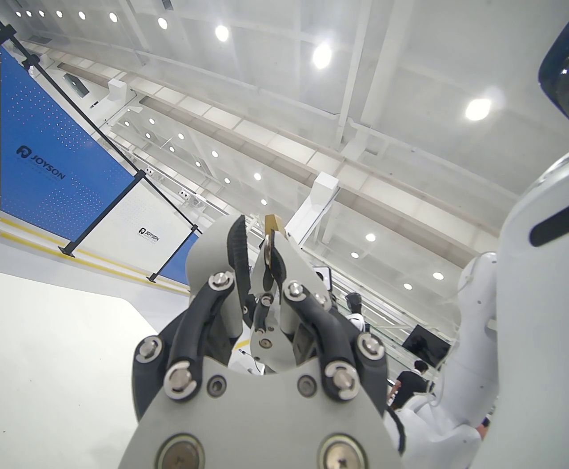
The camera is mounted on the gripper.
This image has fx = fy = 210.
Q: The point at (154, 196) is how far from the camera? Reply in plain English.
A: I'd estimate 2.62 m.
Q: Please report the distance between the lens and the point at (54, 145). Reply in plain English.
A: The camera is 1.55 m from the point at (54, 145).
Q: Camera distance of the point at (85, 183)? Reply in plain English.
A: Around 1.89 m.
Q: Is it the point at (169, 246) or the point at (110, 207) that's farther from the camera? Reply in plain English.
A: I'd go with the point at (169, 246).
